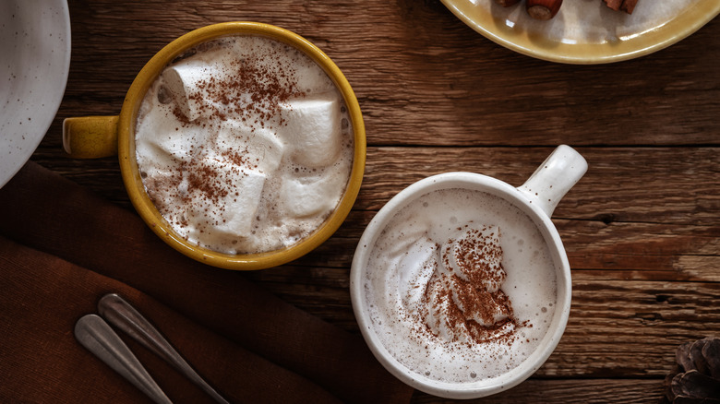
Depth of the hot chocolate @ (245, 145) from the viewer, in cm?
It's roughly 34.1 cm from the lens.

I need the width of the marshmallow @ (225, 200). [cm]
2.7 cm wide.

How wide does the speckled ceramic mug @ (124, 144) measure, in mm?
Approximately 94 mm.

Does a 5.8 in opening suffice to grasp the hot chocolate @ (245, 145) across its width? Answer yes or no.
yes

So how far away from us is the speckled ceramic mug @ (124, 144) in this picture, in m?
0.333 m, roughly.

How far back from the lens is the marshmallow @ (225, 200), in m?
Maybe 0.337 m.

